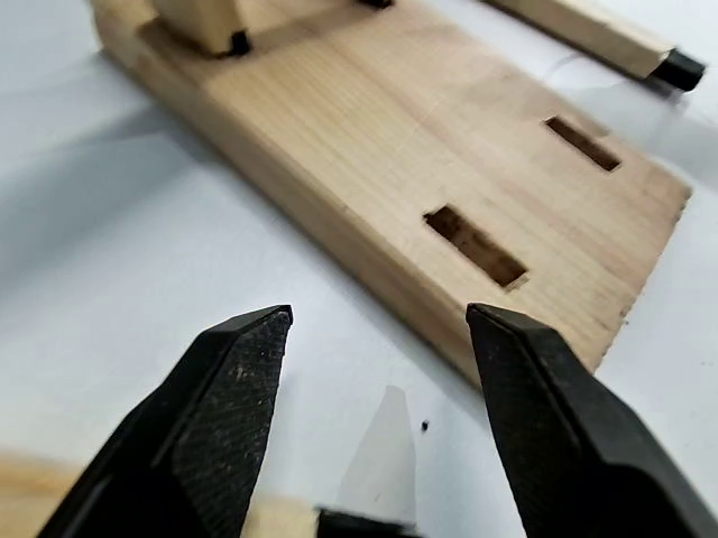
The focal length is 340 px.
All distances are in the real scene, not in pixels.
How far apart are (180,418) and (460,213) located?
4.13 inches

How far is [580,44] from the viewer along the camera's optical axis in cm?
23.5

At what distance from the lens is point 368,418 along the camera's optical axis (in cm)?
10.5

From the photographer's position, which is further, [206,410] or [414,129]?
[414,129]

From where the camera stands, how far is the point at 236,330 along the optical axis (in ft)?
0.239

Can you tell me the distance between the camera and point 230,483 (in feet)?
0.215

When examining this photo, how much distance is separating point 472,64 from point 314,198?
0.119 metres

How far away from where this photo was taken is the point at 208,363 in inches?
2.49

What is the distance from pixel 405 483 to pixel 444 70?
176mm

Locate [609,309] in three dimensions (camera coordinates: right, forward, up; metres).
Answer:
(0.081, 0.115, -0.006)

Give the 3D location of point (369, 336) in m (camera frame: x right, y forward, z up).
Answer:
(0.000, 0.117, -0.016)

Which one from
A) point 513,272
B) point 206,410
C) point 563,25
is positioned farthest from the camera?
point 563,25

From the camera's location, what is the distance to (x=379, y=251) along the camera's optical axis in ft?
0.370

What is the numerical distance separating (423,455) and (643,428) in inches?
2.46

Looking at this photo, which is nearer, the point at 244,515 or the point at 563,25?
the point at 244,515

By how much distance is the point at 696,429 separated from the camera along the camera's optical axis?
12.4cm

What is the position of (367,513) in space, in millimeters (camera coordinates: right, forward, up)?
(0, 92, -60)

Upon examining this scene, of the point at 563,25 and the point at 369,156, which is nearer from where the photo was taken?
the point at 369,156

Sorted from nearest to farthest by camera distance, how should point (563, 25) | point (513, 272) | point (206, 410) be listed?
point (206, 410) < point (513, 272) < point (563, 25)

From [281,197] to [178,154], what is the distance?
4.9 cm

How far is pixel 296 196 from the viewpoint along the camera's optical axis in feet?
0.409

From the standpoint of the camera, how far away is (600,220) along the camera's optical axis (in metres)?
0.135

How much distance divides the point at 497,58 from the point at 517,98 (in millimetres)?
31
